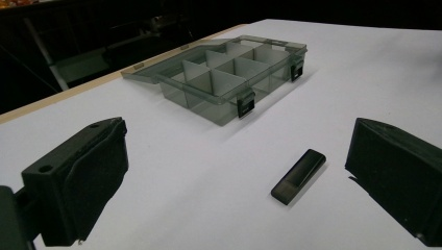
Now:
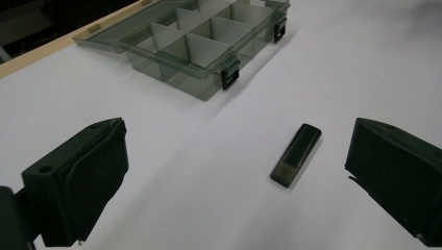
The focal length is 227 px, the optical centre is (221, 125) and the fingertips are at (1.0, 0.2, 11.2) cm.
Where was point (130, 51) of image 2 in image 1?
[164, 82]
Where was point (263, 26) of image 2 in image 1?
[279, 66]
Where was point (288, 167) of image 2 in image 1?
[289, 185]
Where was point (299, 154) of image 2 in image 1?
[301, 175]
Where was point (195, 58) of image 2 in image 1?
[217, 91]
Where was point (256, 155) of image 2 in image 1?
[261, 175]
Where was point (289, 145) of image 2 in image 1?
[292, 166]
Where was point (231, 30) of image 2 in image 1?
[251, 69]
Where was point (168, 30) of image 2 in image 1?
[196, 67]
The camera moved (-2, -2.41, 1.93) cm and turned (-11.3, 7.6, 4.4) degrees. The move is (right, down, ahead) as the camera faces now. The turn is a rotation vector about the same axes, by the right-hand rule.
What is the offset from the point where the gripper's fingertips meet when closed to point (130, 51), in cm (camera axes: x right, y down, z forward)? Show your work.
Match in image 1: (164, 82)
Lens distortion: small
Without the rotation = (164, 82) rotated by (11.3, -7.6, -4.4) degrees = (121, 36)
Parallax in y = 36 - 51 = -15 px
Pixels from centre = 36 - 125 = -89 px
Depth = (focal length * move down - pixels from centre * move ahead) / parallax = (227 * (-2.41) - (-89) * 1.93) / (-15) = (-547.07 - (-171.77)) / (-15) = -375.3 / (-15) = 25.0 cm
Right of the camera = (x - centre x) * depth / focal length = (130 - 221) * 25.0 / 227 = -10.0 cm
Down from the camera = (y - centre y) * depth / focal length = (51 - 125) * 25.0 / 227 = -8.1 cm
Offset = (right, down, depth) - fingertips = (-10.0, -8.1, 25.0) - (1.0, 0.2, 11.2) = (-11.0, -8.3, 13.8) cm
Is that point where the fingertips would close? no
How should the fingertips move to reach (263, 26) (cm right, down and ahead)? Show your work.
Match in image 1: (279, 66)
Lens distortion: small
Without the rotation = (279, 66) rotated by (11.3, -7.6, -4.4) degrees = (244, 14)
Parallax in x = 244 - 263 = -19 px
Pixels from centre = 244 - 221 = 23 px
Depth = (focal length * move right - pixels from centre * move ahead) / parallax = (227 * (-2) - 23 * 1.93) / (-19) = (-454 - 44.39) / (-19) = -498.39 / (-19) = 26.2 cm
Right of the camera = (x - centre x) * depth / focal length = (263 - 221) * 26.2 / 227 = 4.8 cm
Down from the camera = (y - centre y) * depth / focal length = (26 - 125) * 26.2 / 227 = -11.4 cm
Offset = (right, down, depth) - fingertips = (4.8, -11.4, 26.2) - (1.0, 0.2, 11.2) = (3.8, -11.6, 15.0) cm
Is that point where the fingertips would close? no
